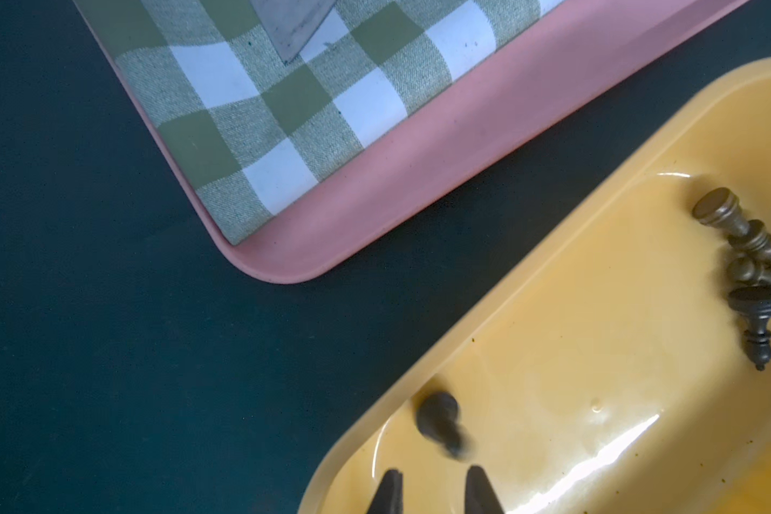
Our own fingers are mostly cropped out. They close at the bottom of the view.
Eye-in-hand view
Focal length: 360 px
Q: How far are you from the pink tray seen at column 425, row 182? Measure from the fingertips. No need to be exact.
A: 12 centimetres
